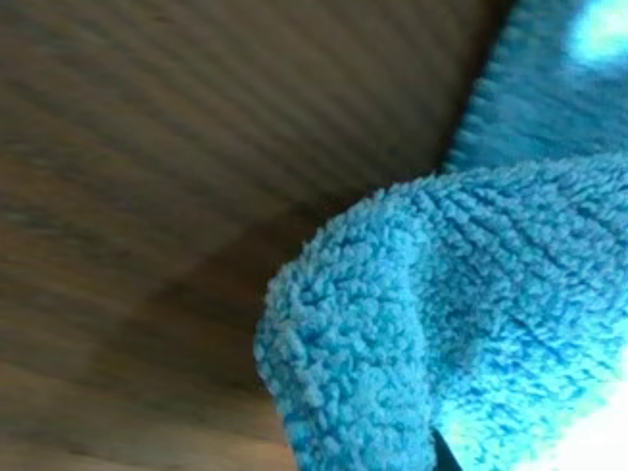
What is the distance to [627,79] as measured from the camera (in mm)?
106

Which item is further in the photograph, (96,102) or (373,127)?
(373,127)

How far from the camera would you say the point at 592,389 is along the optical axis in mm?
111

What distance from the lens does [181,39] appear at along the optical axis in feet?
0.239

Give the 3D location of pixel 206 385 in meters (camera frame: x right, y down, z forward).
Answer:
(-0.016, 0.022, 0.095)

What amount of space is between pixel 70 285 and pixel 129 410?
22 millimetres

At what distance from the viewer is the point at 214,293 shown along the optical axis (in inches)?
3.51

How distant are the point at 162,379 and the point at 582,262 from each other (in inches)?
2.65

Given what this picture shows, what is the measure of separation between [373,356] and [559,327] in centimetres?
4.4

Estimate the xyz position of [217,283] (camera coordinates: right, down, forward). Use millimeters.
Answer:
(-13, 7, 89)

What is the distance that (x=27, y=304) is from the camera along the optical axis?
0.076 metres

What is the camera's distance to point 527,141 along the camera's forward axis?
0.105 m

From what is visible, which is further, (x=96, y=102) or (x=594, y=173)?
(x=594, y=173)

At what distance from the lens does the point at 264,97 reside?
8.1cm

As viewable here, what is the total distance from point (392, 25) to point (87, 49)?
4.1 cm

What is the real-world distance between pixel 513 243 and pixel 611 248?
1.8 centimetres

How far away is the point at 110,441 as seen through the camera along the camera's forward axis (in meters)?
0.090

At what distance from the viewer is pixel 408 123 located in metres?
0.096

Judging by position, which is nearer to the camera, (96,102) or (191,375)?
(96,102)

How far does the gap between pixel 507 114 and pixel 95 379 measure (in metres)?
0.075

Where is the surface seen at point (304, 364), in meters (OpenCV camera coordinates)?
(-0.001, 0.015, 0.074)
